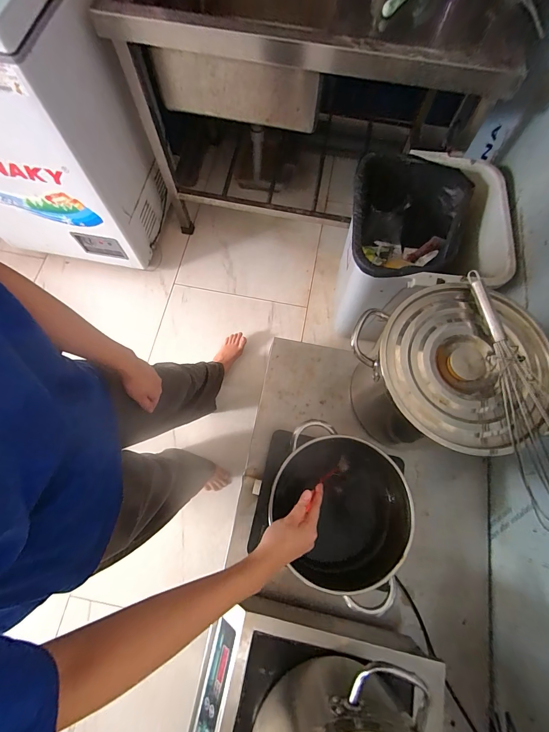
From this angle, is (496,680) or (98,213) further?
(98,213)

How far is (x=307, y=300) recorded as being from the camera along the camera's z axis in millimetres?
1327

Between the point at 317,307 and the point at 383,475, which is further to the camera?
the point at 317,307

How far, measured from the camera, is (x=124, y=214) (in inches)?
42.14

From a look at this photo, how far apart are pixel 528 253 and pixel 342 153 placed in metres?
1.096

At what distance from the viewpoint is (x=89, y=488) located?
1.328 ft

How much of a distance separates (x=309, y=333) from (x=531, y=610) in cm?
98.6

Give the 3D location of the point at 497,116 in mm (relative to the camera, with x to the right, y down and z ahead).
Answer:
(751, -839, 1057)

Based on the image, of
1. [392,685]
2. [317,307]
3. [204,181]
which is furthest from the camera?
[204,181]

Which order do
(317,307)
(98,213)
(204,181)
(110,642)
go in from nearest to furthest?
(110,642), (98,213), (317,307), (204,181)

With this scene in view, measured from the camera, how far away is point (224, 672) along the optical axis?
581mm

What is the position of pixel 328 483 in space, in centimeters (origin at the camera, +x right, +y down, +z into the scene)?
(12.2, 26.6, 71.1)

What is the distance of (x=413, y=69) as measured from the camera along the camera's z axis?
0.760 meters

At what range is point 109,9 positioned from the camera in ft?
2.400

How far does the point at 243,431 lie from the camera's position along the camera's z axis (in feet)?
3.871

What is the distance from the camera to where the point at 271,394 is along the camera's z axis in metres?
0.833

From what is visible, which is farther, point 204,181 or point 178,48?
point 204,181

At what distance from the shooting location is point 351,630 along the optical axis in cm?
61.6

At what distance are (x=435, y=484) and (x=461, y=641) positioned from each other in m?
0.308

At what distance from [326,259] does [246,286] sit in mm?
361

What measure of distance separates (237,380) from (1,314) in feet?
3.206

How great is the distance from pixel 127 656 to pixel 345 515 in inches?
18.68

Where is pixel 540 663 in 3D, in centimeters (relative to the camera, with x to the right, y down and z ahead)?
(47.4, 53.0, 56.0)
